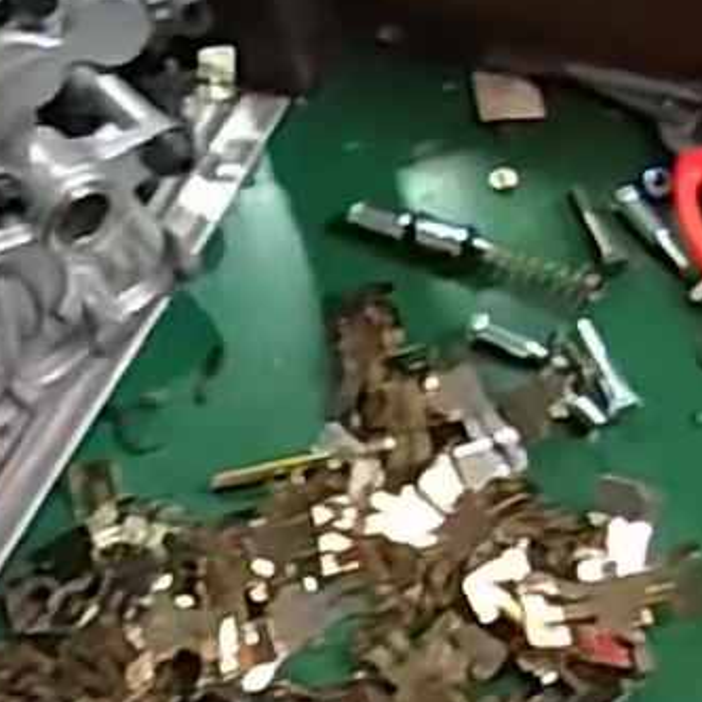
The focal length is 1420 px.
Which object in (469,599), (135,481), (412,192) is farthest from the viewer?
(412,192)

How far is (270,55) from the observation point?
479 millimetres

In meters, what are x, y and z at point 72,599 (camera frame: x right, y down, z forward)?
(-0.080, 0.072, 0.426)

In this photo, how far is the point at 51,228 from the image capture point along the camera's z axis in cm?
43.9

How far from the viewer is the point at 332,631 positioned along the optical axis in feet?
1.350

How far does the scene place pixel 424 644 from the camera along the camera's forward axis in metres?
0.399

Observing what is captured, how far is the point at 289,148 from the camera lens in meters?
0.497

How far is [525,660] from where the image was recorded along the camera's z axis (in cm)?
39.4

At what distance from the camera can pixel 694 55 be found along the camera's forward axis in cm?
48.0

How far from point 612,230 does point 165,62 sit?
0.543 ft

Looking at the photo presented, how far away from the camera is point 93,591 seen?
426mm

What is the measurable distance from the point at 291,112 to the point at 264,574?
0.173m

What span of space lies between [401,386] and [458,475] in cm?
3.4

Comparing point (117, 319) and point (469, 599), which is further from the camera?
point (117, 319)

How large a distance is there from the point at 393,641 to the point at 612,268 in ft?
0.449

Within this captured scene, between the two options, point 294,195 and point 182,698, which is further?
point 294,195

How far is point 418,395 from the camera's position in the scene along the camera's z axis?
1.415 feet

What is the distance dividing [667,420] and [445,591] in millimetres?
86

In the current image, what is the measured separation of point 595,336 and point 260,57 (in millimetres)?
149

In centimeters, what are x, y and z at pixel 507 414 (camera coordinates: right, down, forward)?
(4.8, 1.9, 43.3)

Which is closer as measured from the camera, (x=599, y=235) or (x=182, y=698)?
(x=182, y=698)

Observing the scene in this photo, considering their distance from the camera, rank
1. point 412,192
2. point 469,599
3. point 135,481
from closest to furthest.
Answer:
point 469,599 < point 135,481 < point 412,192

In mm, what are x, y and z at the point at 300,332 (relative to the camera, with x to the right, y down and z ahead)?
(-16, -6, 456)
